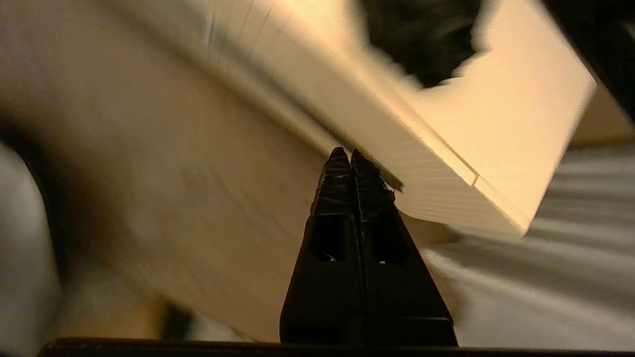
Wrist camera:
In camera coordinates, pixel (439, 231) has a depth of 89.7 centimetres.
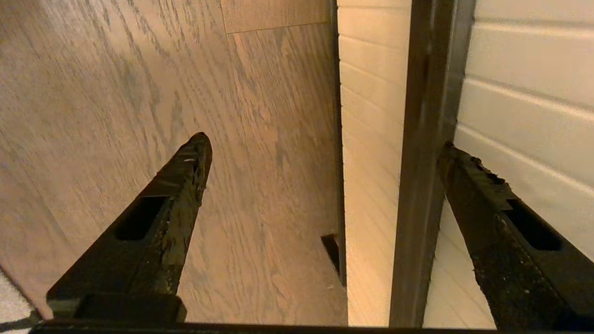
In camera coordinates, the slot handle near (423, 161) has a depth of 14.8 centimetres.
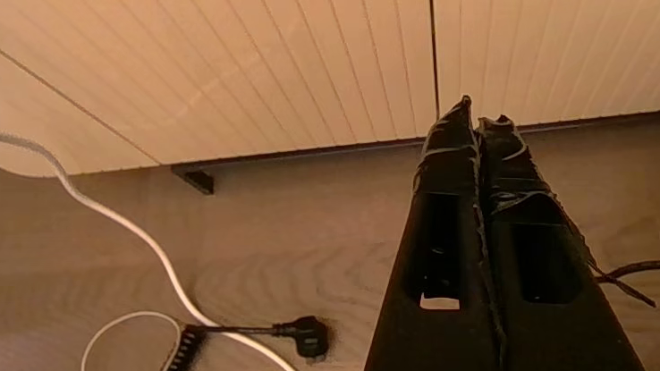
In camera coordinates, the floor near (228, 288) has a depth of 74.3 centimetres.
